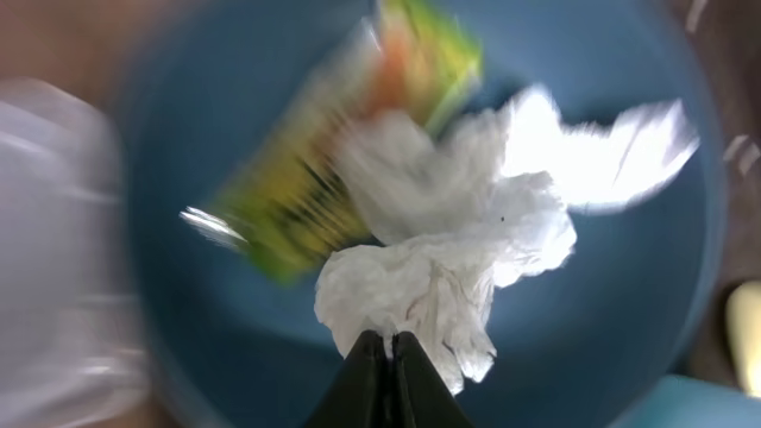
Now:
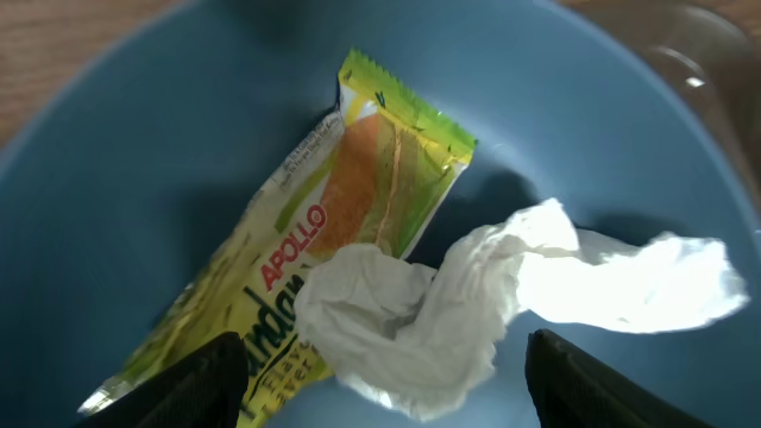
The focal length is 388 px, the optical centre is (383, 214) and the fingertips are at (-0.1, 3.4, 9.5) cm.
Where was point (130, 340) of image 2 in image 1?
[222, 174]
